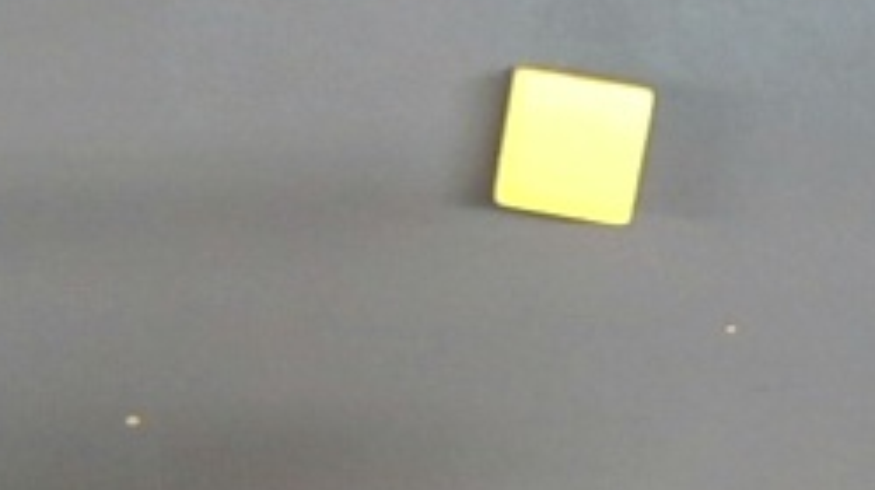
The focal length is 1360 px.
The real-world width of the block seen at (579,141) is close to fifty-eight millimetres.
